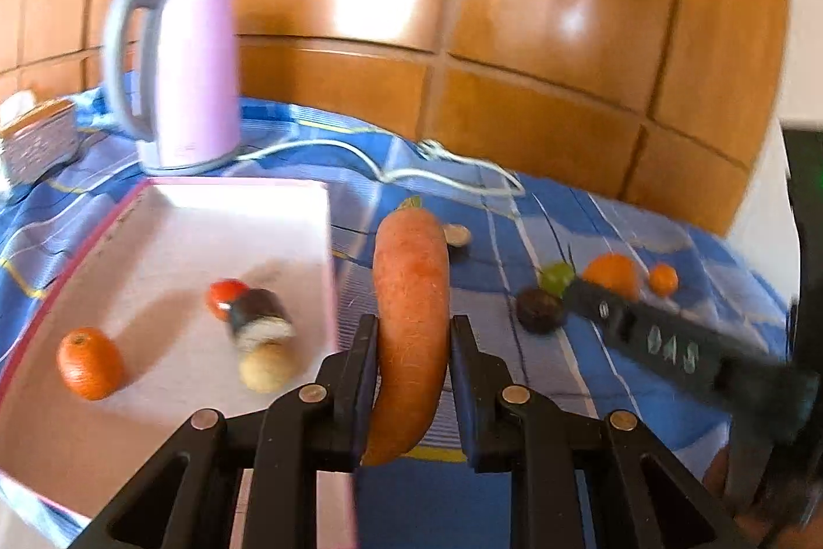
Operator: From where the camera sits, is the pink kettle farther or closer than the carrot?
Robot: farther
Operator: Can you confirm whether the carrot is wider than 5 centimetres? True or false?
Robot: false
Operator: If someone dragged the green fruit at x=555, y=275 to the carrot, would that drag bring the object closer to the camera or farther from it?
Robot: closer
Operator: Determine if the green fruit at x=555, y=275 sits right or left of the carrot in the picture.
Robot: right
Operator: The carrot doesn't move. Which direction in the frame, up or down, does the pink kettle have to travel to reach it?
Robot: down
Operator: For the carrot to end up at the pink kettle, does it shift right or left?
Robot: left
